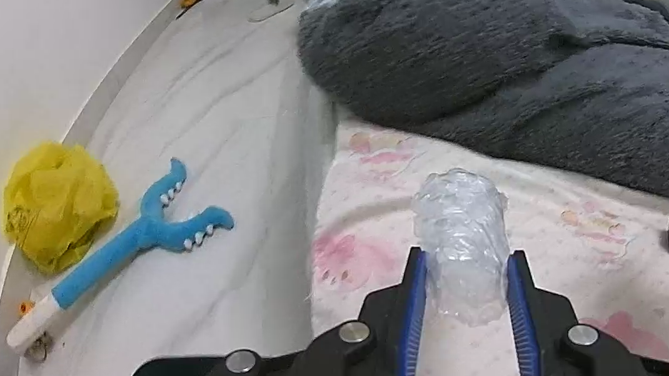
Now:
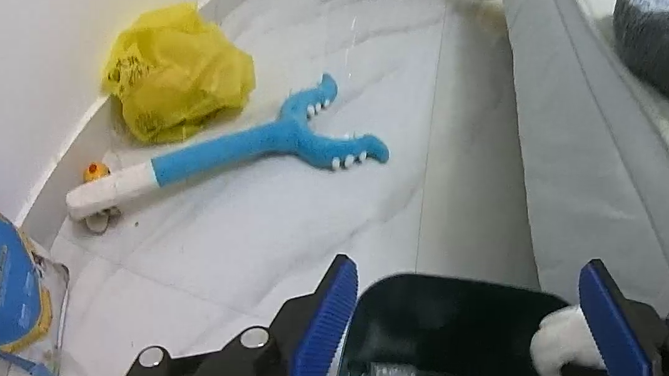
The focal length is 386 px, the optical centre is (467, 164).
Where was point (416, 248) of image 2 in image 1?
[263, 311]
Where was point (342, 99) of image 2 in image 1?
[193, 176]
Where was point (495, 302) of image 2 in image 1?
hidden
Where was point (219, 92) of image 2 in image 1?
[86, 211]
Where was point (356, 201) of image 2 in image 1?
[211, 274]
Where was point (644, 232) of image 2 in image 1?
hidden
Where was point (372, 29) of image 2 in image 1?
[219, 92]
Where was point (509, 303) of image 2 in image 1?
hidden
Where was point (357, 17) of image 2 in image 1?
[206, 85]
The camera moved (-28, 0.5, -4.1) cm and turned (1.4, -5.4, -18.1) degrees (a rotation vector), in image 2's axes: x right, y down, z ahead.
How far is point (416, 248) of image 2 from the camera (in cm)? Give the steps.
In image 1: (263, 311)
Lens distortion: too large to triangulate
Depth by eye ≈ 66.5 cm
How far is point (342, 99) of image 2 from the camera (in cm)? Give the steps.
In image 1: (193, 176)
Lens distortion: too large to triangulate
Depth by eye ≈ 86.8 cm
